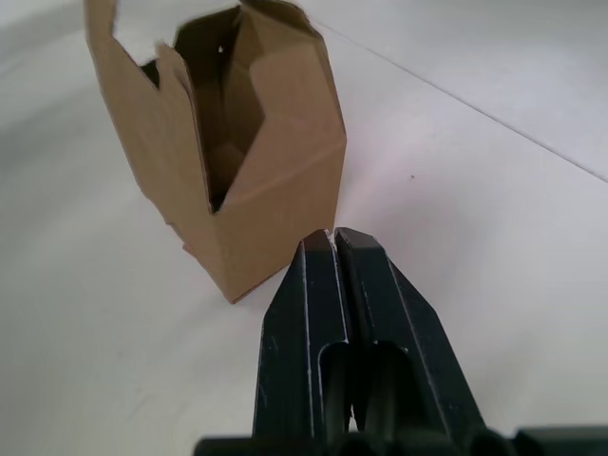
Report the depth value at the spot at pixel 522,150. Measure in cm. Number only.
22.6
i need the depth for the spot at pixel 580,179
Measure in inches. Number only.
8.3
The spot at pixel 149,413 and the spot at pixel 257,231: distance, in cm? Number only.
8.3
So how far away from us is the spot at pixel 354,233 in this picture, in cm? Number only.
8.6
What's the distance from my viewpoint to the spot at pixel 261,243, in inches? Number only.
6.2
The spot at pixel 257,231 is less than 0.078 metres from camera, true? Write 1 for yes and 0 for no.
0
